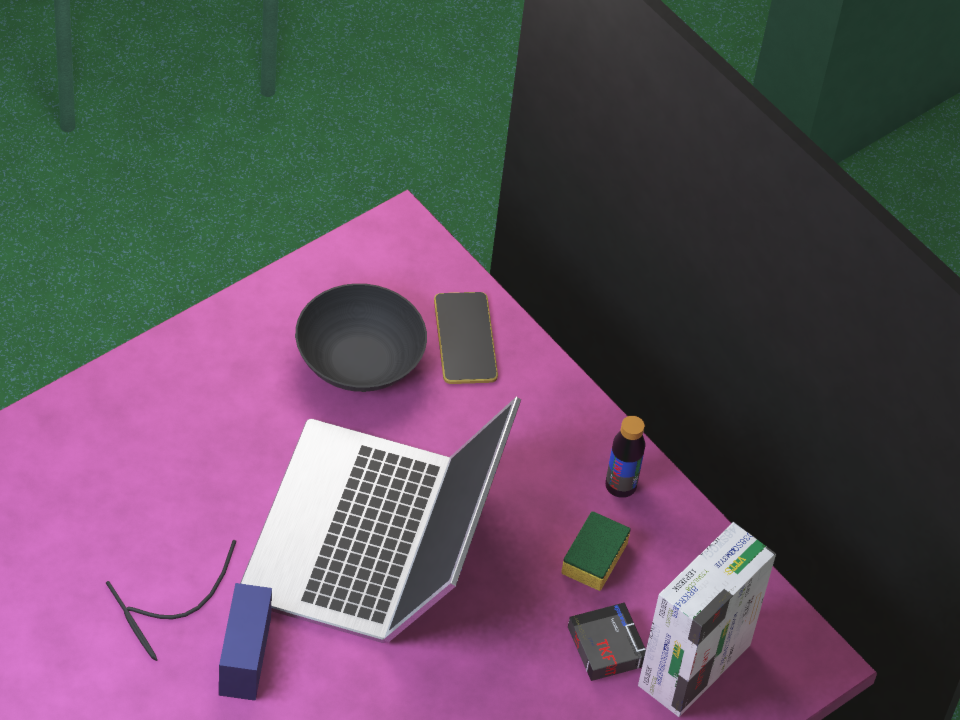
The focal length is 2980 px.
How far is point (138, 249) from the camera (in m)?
5.31
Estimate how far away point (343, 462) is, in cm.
399.6
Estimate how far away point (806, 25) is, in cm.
525.5
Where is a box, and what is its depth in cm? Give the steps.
Pixel: (607, 641)
Edges: (599, 609), (616, 673)
Apparent size = √((616 − 599)² + (673 − 609)²) = 66 px
Real size ≈ 9.0 cm
Distance from the camera = focal length × real size ÷ apparent size = 2980 × 9.0 ÷ 66 = 406.4 cm
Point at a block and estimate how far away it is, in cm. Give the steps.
Pixel: (245, 641)
Edges: (234, 697), (255, 586)
Apparent size = √((255 − 234)² + (697 − 586)²) = 113 px
Real size ≈ 14.3 cm
Distance from the camera = focal length × real size ÷ apparent size = 2980 × 14.3 ÷ 113 = 377.1 cm
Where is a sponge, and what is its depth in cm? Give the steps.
Pixel: (595, 550)
Edges: (578, 580), (612, 520)
Apparent size = √((612 − 578)² + (580 − 520)²) = 69 px
Real size ≈ 9.5 cm
Distance from the camera = focal length × real size ÷ apparent size = 2980 × 9.5 ÷ 69 = 410.3 cm
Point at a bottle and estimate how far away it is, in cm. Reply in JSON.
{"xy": [626, 458], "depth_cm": 394.0}
